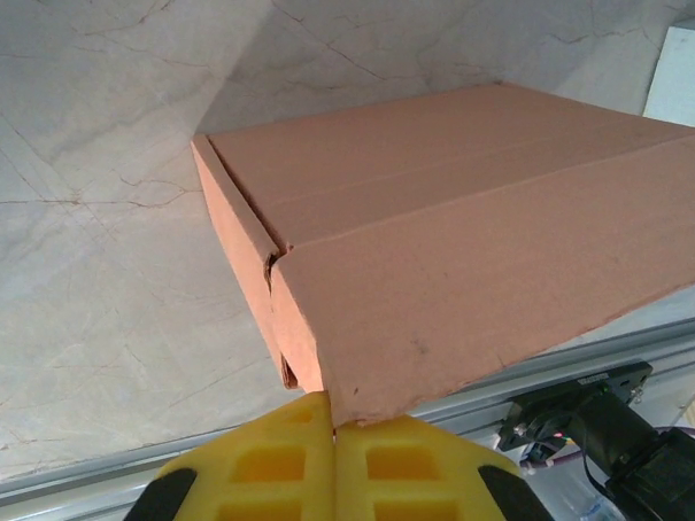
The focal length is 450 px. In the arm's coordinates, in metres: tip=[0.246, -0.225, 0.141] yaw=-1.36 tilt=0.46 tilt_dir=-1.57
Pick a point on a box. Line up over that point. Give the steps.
Box: at (423, 242)
Going straight down, the gripper lands at: (294, 349)
Error right in the picture ≈ 0.031 m
Error up in the picture ≈ 0.025 m
Picture right, in the arm's axes = (cos(yaw), sin(yaw)) = (cos(-1.36), sin(-1.36)) = (0.209, -0.978)
Picture up, in the arm's axes = (-sin(yaw), cos(yaw)) = (0.978, 0.209)
Move = error right × picture right + error up × picture up = 0.031 × (0.209, -0.978) + 0.025 × (0.978, 0.209) = (0.031, -0.025) m
New position = tip + move = (0.246, -0.225) + (0.031, -0.025) = (0.277, -0.250) m
Distance to move = √(0.031² + (-0.025)²) = 0.040 m
Lined up to begin with (within 0.02 m)? 0.040 ≥ 0.02, so no
